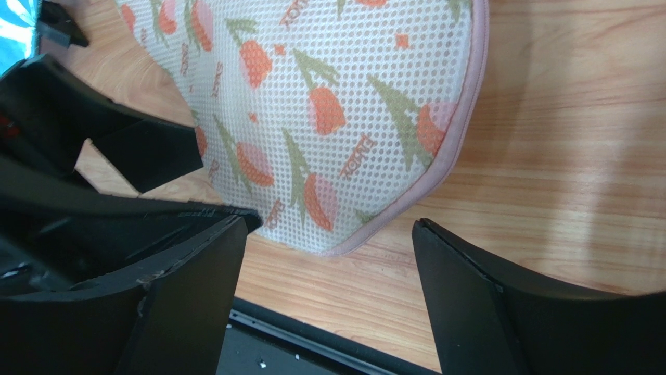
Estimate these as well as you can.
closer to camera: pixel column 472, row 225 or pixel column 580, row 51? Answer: Pixel column 580, row 51, I think.
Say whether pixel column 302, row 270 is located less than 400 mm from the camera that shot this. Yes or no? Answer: yes
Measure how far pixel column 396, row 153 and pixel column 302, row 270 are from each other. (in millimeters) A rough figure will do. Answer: Straight line: 127 mm.
